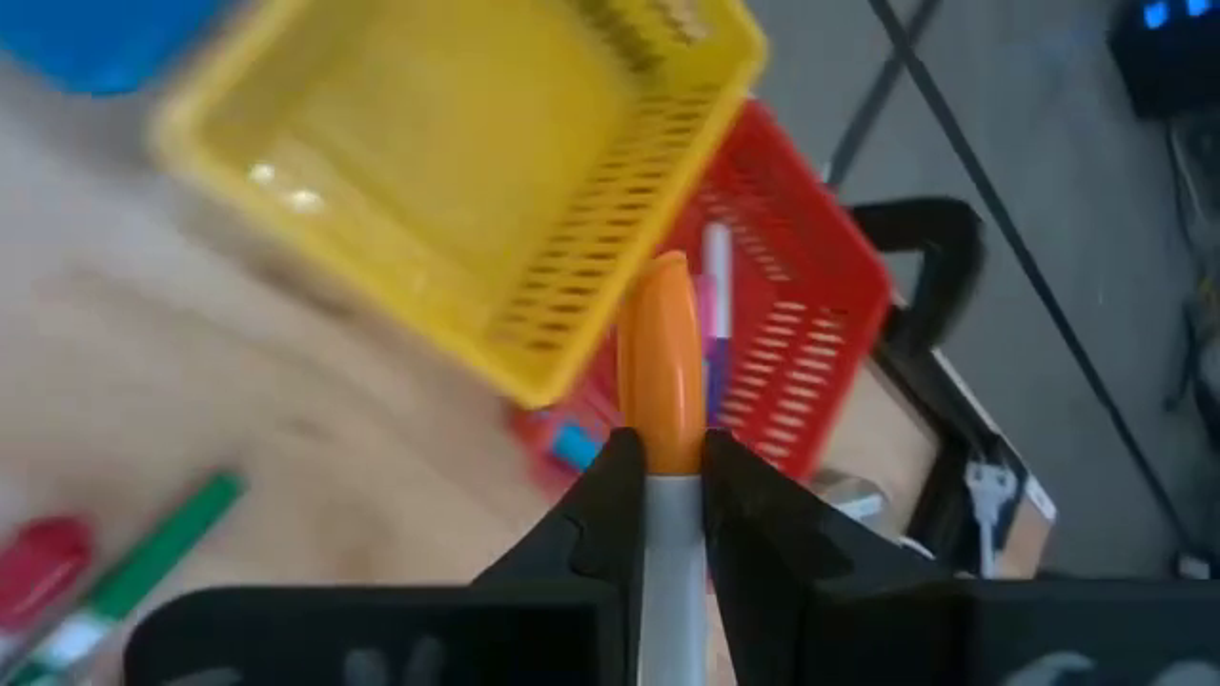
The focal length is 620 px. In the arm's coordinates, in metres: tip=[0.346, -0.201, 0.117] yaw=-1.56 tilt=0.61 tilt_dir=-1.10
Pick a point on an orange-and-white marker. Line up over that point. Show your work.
Orange-and-white marker: at (662, 408)
Spot straight below the gripper: (509, 388)
Offset right in the image ≈ -0.006 m (measured in the arm's xy plane; from this camera angle, the point appears right of the landing spot)
Offset up in the image ≈ 0.010 m (measured in the arm's xy plane; from this camera angle, the point appears below the landing spot)
Image right, in the arm's axes = (cos(yaw), sin(yaw)) = (cos(-1.56), sin(-1.56)) = (0.011, -1.000)
Image up, in the arm's axes = (-sin(yaw), cos(yaw)) = (1.000, 0.011)
Move = offset right · image right + offset up · image up = -0.006 · (0.011, -1.000) + 0.010 · (1.000, 0.011) = (0.010, 0.006) m
New position = tip + move = (0.346, -0.201) + (0.010, 0.006) = (0.356, -0.195) m
Length of the move = √(0.010² + 0.006²) = 0.012 m
Lined up already (within 0.02 m)? 0.012 < 0.02, so yes
